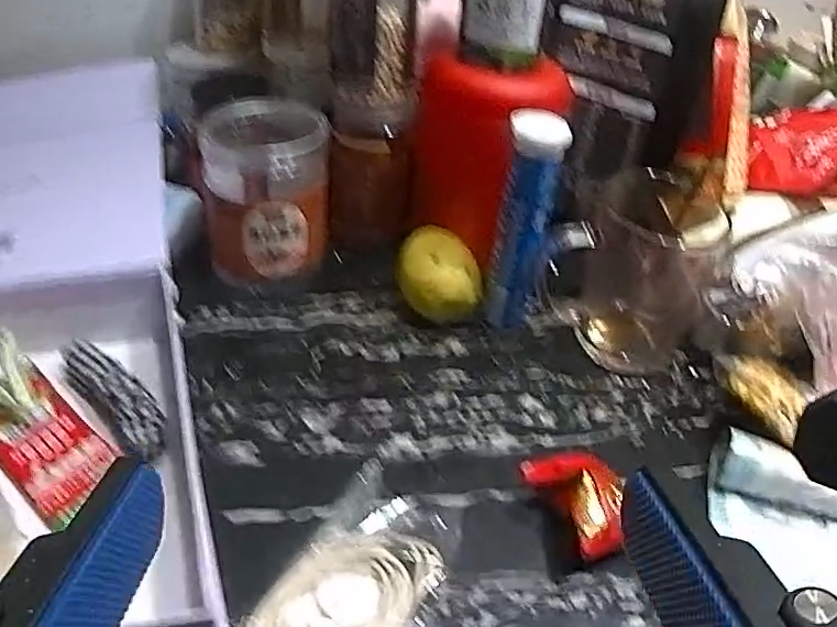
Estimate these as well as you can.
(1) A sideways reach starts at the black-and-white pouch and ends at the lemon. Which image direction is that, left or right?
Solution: right
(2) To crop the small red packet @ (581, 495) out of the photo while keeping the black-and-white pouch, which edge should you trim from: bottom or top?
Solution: bottom
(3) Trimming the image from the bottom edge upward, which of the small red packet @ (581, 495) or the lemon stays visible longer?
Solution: the lemon
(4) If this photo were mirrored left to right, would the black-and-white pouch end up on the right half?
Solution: yes
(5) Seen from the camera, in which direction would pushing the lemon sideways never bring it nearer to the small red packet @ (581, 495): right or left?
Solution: left
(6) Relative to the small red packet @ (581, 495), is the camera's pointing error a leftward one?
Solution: yes
